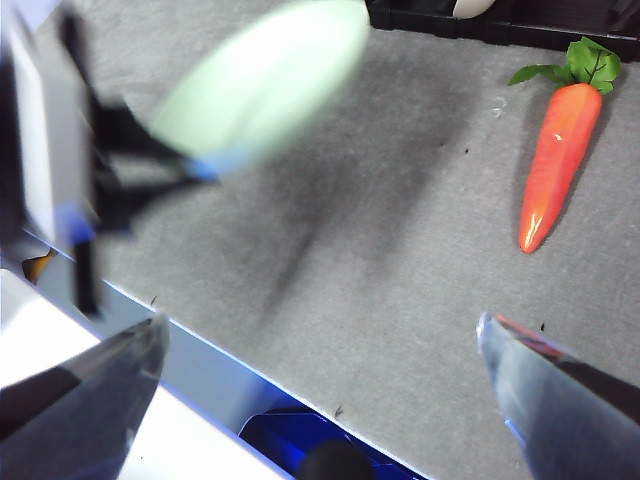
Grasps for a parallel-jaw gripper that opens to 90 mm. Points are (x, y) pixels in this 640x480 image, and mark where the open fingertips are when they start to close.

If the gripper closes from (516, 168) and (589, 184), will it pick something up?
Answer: Yes

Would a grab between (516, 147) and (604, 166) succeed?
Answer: Yes

